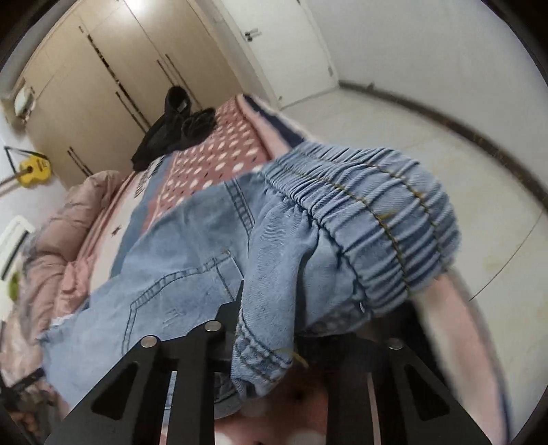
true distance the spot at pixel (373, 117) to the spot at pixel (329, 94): 93.8 centimeters
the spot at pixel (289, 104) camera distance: 205.2 centimeters
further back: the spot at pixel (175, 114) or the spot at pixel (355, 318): The spot at pixel (175, 114)
